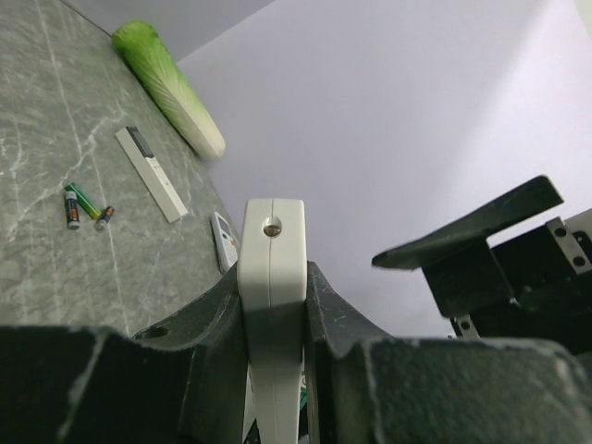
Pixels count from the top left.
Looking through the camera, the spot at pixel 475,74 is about 779 mm away.
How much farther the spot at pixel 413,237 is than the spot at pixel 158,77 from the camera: 122 mm.
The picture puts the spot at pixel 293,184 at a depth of 846 mm.
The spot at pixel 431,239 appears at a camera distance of 215 mm.
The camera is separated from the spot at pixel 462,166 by 790 mm.
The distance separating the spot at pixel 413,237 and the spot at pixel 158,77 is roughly 625 mm.
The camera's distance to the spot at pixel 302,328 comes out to 109 mm.
